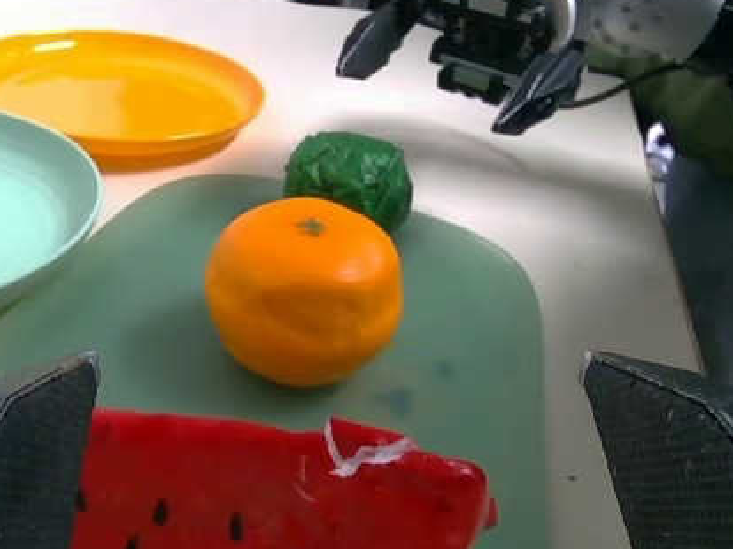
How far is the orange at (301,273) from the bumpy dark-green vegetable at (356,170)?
112 millimetres or so.
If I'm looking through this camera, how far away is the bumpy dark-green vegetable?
Maybe 328 millimetres.
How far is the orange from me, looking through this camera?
I'd estimate 234 millimetres.
